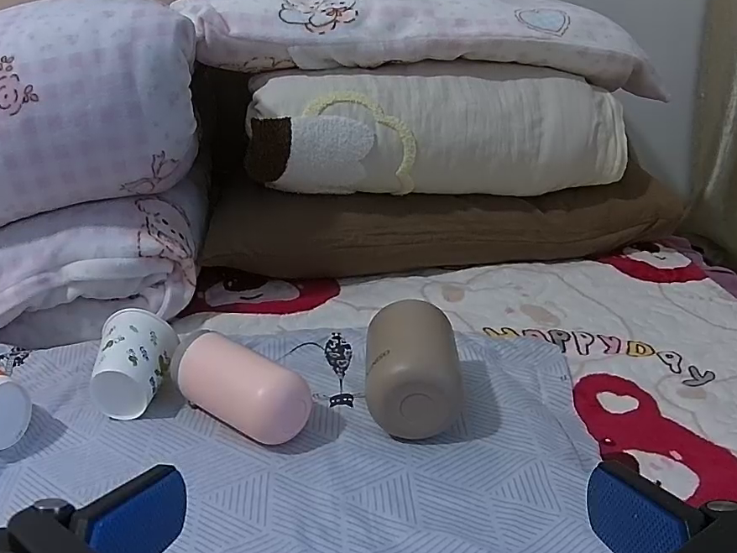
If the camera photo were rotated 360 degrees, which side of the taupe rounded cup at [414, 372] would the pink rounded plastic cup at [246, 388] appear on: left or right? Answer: left
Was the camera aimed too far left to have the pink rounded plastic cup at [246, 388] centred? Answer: no
